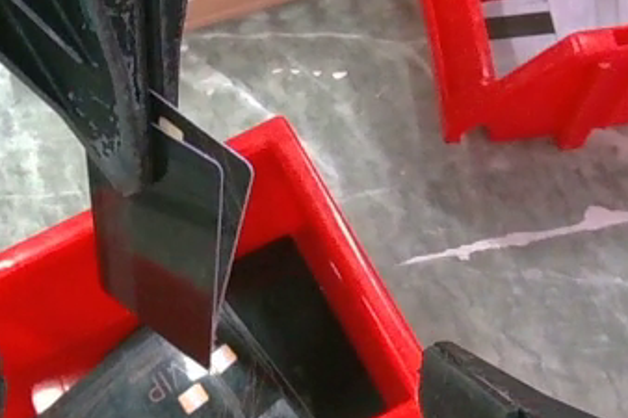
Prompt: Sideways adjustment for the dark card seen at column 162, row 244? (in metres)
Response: left 0.019 metres

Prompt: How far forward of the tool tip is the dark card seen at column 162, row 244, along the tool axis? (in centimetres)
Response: around 5.9 centimetres

